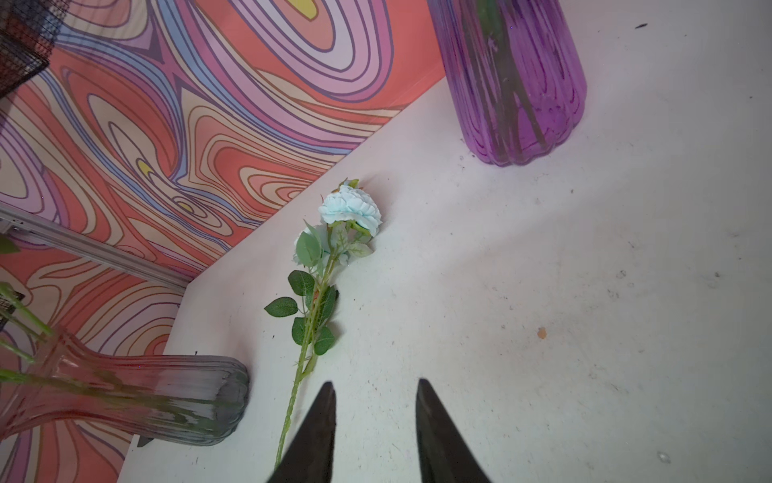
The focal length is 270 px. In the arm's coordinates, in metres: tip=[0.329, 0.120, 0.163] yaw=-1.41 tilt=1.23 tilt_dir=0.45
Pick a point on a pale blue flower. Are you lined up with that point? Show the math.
Pale blue flower: at (350, 203)
Where the gripper would land if lowered straight down: (501, 428)
Offset right in the picture ≈ -0.091 m
Offset up in the picture ≈ 0.210 m
Picture right, in the arm's axes = (cos(yaw), sin(yaw)) = (cos(-1.41), sin(-1.41)) = (0.160, -0.987)
Picture up, in the arm's axes = (-sin(yaw), cos(yaw)) = (0.987, 0.160)
Move = offset right · picture right + offset up · picture up = -0.091 · (0.160, -0.987) + 0.210 · (0.987, 0.160) = (0.193, 0.123) m
Target = tip + move = (0.329, 0.120) + (0.193, 0.123) = (0.522, 0.243) m
Distance to move = √(0.193² + 0.123²) = 0.229 m
Lined up (within 0.02 m)? 0.229 ≥ 0.02, so no
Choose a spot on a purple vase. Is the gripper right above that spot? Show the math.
Purple vase: at (513, 67)
Where the gripper would land if lowered straight down: (501, 428)
Offset right in the picture ≈ 0.101 m
Offset up in the picture ≈ 0.206 m
Picture right, in the arm's axes = (cos(yaw), sin(yaw)) = (cos(-1.41), sin(-1.41)) = (0.160, -0.987)
Picture up, in the arm's axes = (-sin(yaw), cos(yaw)) = (0.987, 0.160)
Move = offset right · picture right + offset up · picture up = 0.101 · (0.160, -0.987) + 0.206 · (0.987, 0.160) = (0.219, -0.067) m
Target = tip + move = (0.329, 0.120) + (0.219, -0.067) = (0.548, 0.053) m
Distance to move = √(0.219² + (-0.067)²) = 0.229 m
Lined up (within 0.02 m)? 0.229 ≥ 0.02, so no
